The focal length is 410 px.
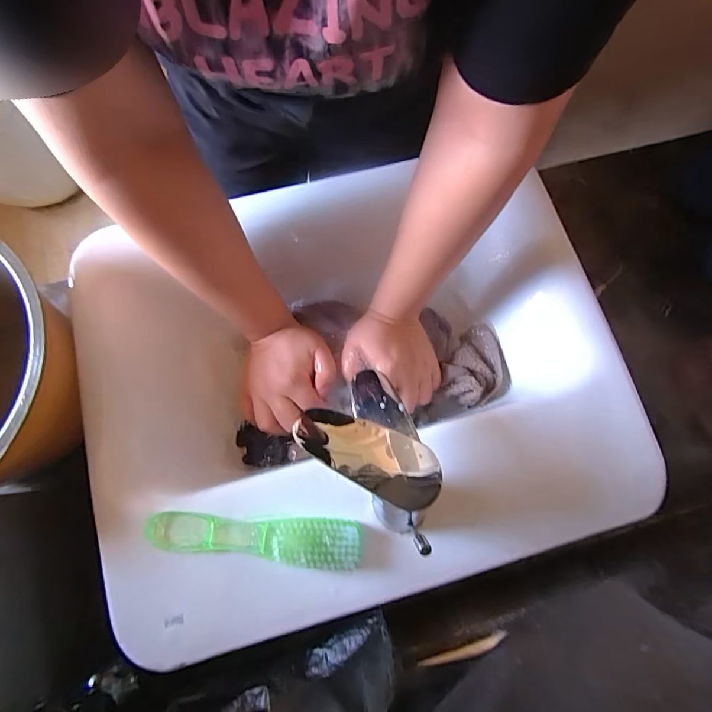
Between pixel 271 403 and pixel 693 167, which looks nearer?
pixel 271 403

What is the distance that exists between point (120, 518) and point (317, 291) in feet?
1.056

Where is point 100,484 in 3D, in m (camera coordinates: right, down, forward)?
(-0.243, 0.122, 0.392)

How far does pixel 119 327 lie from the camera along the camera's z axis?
450 mm

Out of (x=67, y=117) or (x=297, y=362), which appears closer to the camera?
(x=67, y=117)

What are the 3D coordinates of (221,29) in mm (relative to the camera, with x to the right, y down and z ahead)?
(-75, -182, 229)

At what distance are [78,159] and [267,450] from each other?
312mm

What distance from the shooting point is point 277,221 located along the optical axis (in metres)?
0.496

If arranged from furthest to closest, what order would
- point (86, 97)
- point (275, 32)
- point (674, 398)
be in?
point (674, 398) > point (86, 97) > point (275, 32)

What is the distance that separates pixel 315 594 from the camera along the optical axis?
37.0 cm

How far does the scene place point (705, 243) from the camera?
619 mm

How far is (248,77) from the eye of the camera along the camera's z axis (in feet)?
0.858

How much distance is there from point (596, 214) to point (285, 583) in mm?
627

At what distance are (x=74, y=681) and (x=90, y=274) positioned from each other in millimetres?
392

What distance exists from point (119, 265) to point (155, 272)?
3.7 centimetres

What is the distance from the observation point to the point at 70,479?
1.516 ft

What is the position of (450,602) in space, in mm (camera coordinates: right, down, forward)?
(96, 251, 421)

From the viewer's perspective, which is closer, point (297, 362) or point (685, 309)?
point (297, 362)

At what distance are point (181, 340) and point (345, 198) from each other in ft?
0.843

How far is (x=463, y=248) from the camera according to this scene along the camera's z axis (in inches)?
14.84

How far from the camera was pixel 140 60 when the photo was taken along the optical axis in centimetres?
28.3

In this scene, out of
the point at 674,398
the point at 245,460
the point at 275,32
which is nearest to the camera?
the point at 275,32

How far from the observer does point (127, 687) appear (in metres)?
0.352
